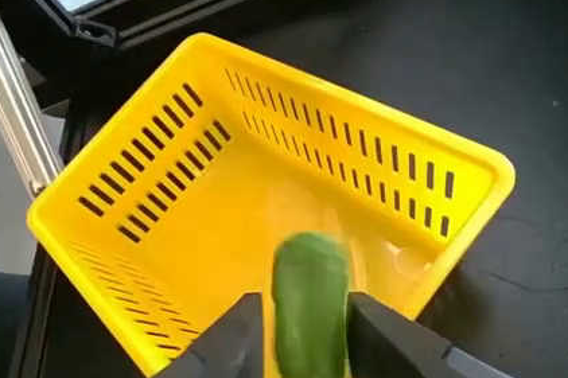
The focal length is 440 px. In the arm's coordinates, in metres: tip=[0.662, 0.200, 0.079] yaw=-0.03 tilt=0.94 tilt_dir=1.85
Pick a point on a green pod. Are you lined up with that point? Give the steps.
Green pod: pixel (311, 310)
Spot straight below the gripper: (313, 310)
Offset right in the picture ~ 0.002 m
Offset up in the picture ~ -0.003 m
Picture right, in the arm's axes = (cos(yaw), sin(yaw)) = (cos(-0.03), sin(-0.03)) = (1.000, -0.030)
Picture up, in the arm's axes = (-sin(yaw), cos(yaw)) = (0.030, 1.000)
Move = offset right * picture right + offset up * picture up = 0.002 * (1.000, -0.030) + (-0.003) * (0.030, 1.000) = (0.002, -0.003) m
Goal = tip + move = (0.662, 0.200) + (0.002, -0.003) = (0.664, 0.197) m
Length of the move = sqrt(0.002**2 + (-0.003)**2) = 0.004 m
Lined up (within 0.02 m)? 0.004 < 0.02, so yes
